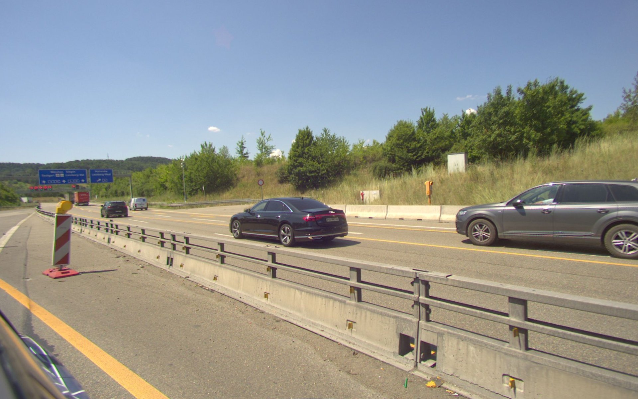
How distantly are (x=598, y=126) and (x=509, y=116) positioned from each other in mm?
19669

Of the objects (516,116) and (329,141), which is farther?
(329,141)

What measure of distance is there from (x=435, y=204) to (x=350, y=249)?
34.4ft

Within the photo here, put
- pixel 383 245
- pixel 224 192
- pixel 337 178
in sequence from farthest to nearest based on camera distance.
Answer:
pixel 224 192 > pixel 337 178 > pixel 383 245

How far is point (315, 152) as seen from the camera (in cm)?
5030

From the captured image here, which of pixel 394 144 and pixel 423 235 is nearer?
pixel 423 235

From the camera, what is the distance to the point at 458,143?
37.5 m

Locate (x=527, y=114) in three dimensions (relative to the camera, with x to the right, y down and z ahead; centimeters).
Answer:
(1366, -519, 2120)

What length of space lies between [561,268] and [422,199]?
15953 millimetres

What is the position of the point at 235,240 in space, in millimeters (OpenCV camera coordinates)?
(-2766, 1429, 11609)

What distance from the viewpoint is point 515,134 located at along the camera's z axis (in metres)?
20.8

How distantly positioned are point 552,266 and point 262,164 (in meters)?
60.0

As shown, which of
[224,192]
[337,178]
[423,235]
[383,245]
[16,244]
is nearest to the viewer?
[383,245]

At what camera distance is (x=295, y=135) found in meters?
52.0

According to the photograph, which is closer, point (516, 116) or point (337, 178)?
point (516, 116)

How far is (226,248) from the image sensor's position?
32.2 feet

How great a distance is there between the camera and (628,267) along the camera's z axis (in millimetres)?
6207

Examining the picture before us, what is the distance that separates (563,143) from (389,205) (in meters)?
24.7

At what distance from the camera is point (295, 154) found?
50.9m

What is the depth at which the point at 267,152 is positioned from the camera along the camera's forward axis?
7109cm

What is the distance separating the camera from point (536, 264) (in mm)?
6576

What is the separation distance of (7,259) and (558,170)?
2368 centimetres

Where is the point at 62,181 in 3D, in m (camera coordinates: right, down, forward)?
(-60.66, -3.97, 79.86)
